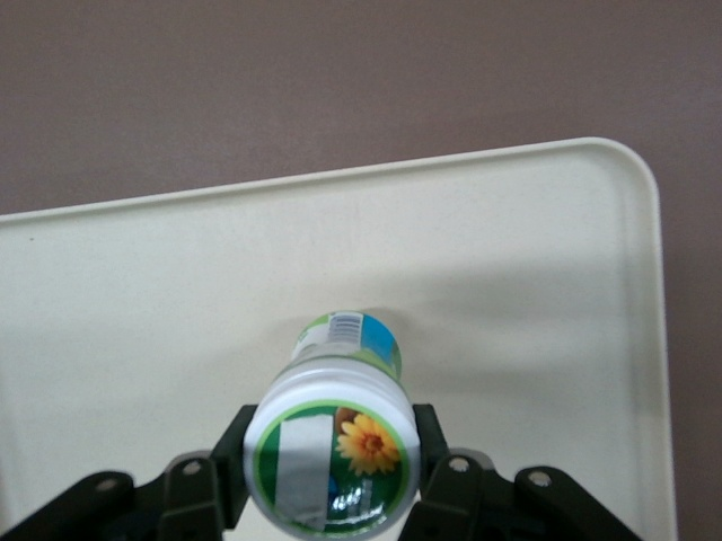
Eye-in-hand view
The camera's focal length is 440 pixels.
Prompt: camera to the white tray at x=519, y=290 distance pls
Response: The depth of the white tray at x=519, y=290 is 23.1 cm.

